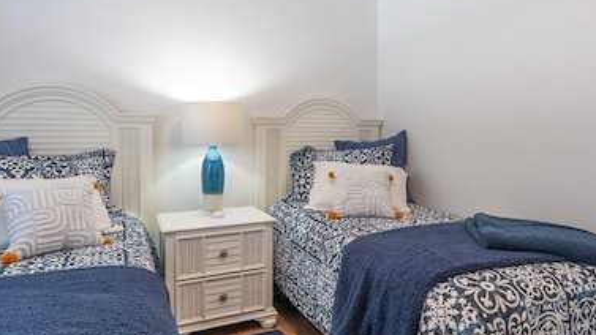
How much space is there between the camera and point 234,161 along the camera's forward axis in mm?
2783

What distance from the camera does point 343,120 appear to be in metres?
3.05

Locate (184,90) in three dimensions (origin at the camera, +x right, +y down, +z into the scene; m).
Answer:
(-0.72, -0.50, 2.63)

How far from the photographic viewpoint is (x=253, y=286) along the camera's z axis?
7.83 feet

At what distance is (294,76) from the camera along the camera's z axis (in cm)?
291

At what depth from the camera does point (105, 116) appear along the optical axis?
2.40m

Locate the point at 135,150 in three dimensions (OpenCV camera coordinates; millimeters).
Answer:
(-960, -110, 2477)

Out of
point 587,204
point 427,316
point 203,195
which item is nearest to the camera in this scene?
point 427,316

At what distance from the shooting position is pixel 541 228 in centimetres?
169

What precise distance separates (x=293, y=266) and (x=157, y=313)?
4.15 ft

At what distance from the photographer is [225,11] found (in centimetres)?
267

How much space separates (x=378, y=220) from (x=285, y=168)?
0.88 meters

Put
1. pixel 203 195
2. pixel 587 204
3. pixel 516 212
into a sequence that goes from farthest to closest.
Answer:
pixel 203 195 > pixel 516 212 > pixel 587 204

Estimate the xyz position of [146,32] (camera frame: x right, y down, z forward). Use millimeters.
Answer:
(-931, -847, 2509)

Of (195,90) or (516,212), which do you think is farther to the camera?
(195,90)

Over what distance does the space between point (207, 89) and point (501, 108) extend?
5.99ft

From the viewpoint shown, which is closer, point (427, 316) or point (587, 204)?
point (427, 316)

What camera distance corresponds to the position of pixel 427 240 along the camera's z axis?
5.57 ft

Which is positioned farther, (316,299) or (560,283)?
(316,299)

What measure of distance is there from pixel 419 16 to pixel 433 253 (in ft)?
6.14

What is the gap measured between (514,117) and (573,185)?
1.51 ft

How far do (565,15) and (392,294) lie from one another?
1.56 metres

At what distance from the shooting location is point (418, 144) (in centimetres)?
283
